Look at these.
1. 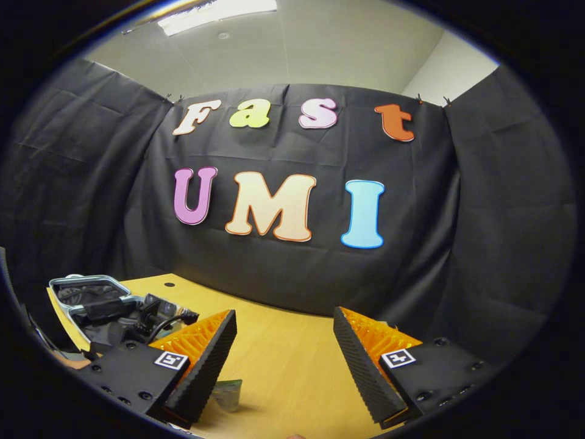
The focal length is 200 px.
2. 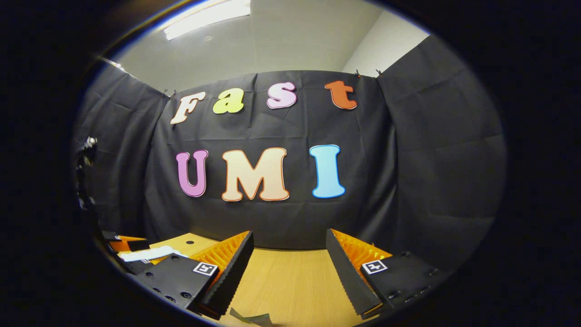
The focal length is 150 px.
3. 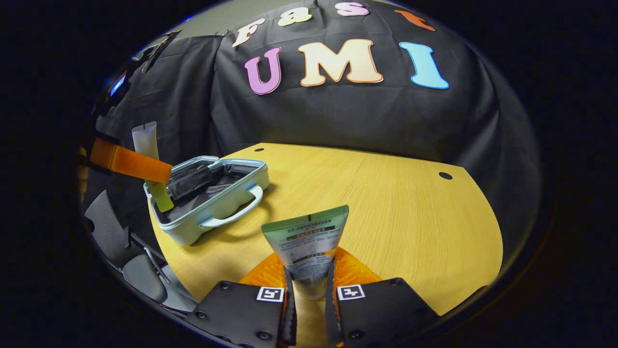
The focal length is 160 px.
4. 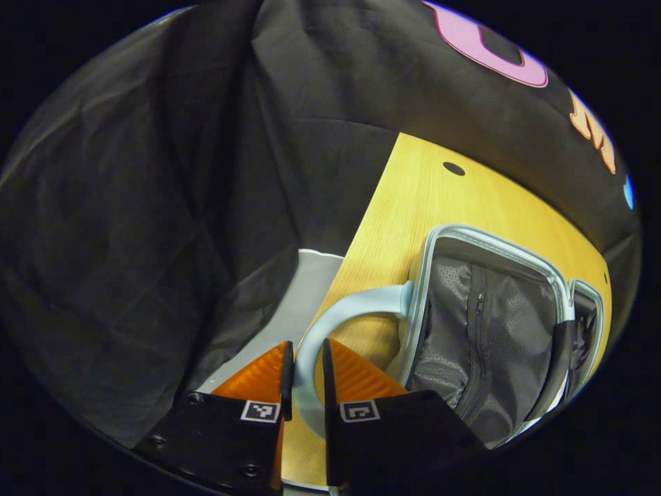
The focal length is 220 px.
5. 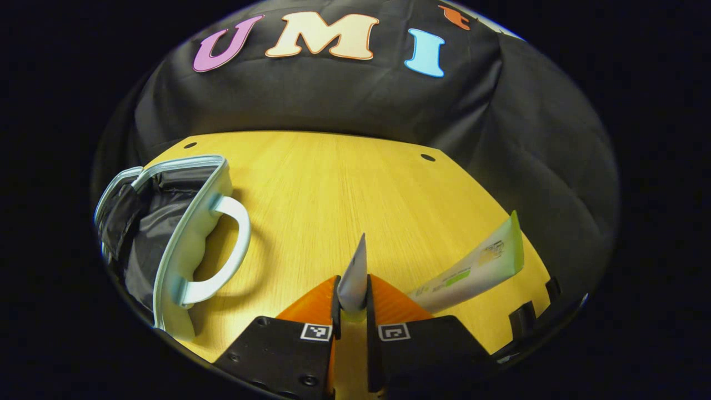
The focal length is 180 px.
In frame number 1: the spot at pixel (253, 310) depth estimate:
26.7 inches
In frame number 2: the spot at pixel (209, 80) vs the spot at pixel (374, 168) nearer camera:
the spot at pixel (374, 168)
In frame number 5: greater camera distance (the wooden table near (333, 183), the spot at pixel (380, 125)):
the spot at pixel (380, 125)
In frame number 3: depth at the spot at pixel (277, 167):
21.9 inches
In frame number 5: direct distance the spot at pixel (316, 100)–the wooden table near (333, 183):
15.3 inches
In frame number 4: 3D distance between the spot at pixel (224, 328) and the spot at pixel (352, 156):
30.9 inches
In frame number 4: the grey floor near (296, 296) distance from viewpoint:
35.5 inches
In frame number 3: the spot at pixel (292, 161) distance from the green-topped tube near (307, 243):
20.8 inches
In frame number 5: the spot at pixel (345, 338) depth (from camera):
5.0 inches
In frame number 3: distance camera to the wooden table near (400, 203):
12.7 inches
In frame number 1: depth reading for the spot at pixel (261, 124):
33.6 inches
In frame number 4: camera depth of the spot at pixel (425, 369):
5.6 inches
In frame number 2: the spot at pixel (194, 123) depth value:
30.5 inches
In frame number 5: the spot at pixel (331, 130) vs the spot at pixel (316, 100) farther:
the spot at pixel (331, 130)
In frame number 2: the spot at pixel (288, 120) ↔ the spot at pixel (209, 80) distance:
89.6 inches
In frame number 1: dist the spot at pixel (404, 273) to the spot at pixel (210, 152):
43.2 inches
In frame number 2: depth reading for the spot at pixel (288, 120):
31.0 inches
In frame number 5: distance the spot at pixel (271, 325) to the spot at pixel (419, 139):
29.9 inches
